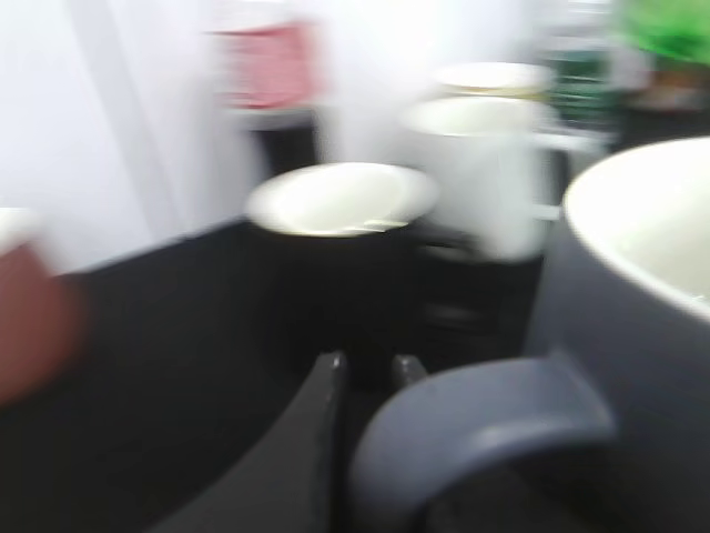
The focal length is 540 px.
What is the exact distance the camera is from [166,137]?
1.276ft

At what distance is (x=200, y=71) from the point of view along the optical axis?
384 mm

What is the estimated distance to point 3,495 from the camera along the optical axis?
24.0cm

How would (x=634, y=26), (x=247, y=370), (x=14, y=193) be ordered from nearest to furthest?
(x=247, y=370) → (x=14, y=193) → (x=634, y=26)

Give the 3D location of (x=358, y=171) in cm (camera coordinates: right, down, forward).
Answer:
(0.2, -4.2, 29.6)

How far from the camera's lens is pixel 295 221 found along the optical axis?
0.861ft

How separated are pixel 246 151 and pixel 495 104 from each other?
18.6 centimetres

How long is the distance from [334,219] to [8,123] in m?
0.22

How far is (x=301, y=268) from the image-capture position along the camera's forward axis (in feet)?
0.84

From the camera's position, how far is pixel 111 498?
0.760 feet

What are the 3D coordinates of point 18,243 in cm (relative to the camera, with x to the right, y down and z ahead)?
(-16.6, -0.2, 27.1)

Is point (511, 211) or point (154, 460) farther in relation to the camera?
point (511, 211)

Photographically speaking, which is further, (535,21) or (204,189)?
(535,21)

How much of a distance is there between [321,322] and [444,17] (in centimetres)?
32.0

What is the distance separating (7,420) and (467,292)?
254mm

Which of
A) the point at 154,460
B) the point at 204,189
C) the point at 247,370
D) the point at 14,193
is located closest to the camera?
the point at 154,460

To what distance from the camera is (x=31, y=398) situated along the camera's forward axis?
0.960 ft

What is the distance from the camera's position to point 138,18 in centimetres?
35.5

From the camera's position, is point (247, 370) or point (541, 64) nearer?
point (247, 370)

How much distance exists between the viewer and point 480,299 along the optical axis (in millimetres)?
314

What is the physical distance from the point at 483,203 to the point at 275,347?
6.02 inches

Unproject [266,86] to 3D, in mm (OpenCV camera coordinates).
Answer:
(-52, -96, 324)

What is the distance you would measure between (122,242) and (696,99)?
536 millimetres
